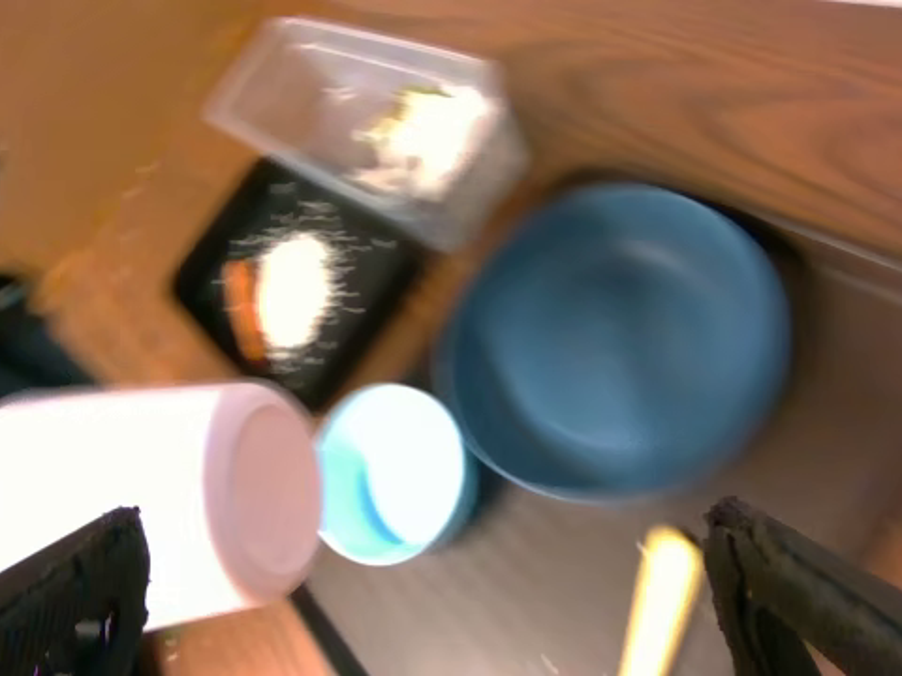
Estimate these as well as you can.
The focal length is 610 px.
| width (the dark blue plate at 611,365) | 20.1 centimeters |
| measured depth of the light blue cup at 397,466 | 45.9 centimeters |
